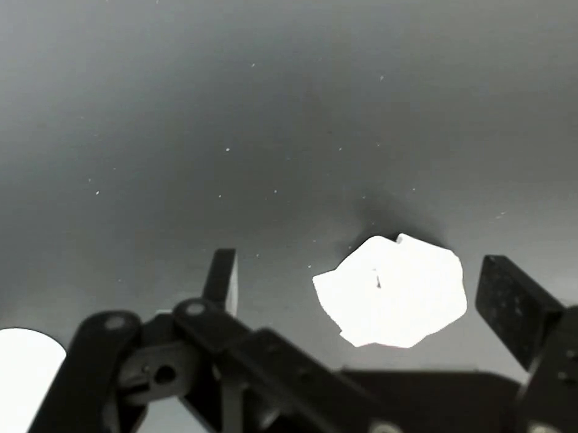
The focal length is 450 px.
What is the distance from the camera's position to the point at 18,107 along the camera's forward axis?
349mm

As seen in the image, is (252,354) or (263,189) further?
(263,189)

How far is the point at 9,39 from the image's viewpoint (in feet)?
1.07

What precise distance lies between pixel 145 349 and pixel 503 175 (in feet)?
1.40

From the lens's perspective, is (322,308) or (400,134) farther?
(322,308)

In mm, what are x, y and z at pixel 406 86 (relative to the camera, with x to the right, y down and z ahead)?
(101, -113, 392)

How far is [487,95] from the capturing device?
408mm

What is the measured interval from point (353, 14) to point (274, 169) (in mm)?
143

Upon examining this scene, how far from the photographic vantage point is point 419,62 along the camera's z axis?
1.259 ft

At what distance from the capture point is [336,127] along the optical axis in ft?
1.31

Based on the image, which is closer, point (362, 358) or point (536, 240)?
point (536, 240)

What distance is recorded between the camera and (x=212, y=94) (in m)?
0.37

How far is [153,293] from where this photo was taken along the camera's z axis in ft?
1.48

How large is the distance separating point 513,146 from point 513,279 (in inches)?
13.39

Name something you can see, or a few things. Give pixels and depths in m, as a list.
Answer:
- cloth (395, 294): 0.465 m

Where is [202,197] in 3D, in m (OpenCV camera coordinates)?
(-0.079, -0.018, 0.409)

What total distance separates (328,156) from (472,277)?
8.88 inches

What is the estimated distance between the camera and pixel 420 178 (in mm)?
436
